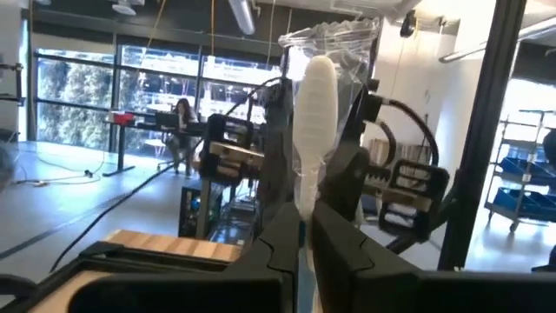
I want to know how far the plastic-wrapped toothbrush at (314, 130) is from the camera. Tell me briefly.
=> Maybe 0.10 metres.
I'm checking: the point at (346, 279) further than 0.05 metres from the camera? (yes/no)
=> yes
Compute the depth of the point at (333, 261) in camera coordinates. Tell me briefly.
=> 0.07 metres.
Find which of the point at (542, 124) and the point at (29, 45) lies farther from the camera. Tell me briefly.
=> Farther: the point at (29, 45)
